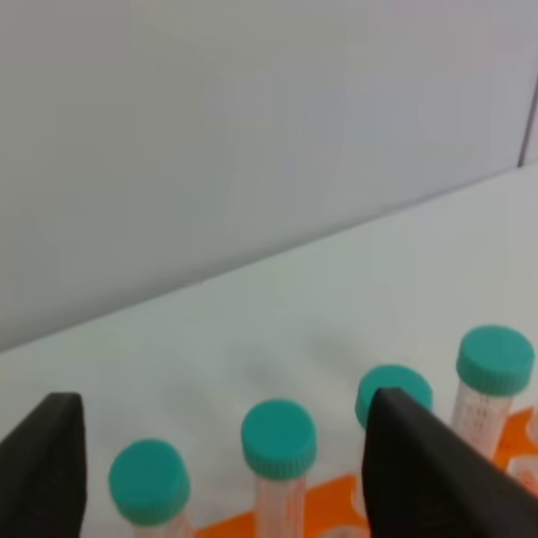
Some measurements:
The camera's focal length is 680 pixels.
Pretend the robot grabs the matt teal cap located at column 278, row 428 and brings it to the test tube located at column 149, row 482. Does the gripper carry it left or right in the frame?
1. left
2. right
1. left
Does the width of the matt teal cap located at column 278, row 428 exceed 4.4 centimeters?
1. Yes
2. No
2. No
